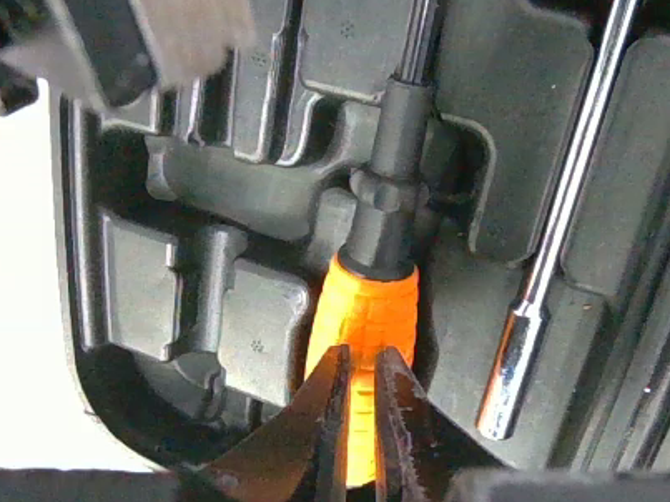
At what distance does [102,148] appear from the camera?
16.8 centimetres

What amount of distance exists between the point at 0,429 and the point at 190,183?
0.15 meters

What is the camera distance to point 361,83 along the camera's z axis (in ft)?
0.45

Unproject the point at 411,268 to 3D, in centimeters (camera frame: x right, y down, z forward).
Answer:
(1.7, 0.4, 14.6)

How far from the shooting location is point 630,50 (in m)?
0.12

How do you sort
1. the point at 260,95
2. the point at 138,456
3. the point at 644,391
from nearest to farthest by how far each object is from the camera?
the point at 644,391 → the point at 260,95 → the point at 138,456

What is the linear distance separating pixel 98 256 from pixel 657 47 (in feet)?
0.46

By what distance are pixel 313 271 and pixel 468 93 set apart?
59mm

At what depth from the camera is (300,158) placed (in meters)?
0.15

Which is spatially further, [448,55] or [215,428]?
[215,428]

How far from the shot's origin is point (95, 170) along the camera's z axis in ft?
0.55

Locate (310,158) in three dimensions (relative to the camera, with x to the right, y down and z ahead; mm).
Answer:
(-6, -22, 157)

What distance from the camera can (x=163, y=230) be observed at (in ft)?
0.57

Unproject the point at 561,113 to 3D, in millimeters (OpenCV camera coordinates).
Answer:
(44, -26, 124)

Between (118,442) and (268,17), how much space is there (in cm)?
12.3

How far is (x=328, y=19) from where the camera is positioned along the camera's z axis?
136 millimetres

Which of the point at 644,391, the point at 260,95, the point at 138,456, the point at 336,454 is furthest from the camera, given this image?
the point at 138,456

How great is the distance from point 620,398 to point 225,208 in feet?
0.36

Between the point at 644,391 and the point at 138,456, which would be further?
the point at 138,456

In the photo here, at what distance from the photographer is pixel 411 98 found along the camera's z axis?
0.13 m

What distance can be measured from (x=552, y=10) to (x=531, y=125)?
0.02m

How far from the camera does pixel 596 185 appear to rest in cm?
12.6

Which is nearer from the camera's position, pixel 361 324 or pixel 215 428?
pixel 361 324
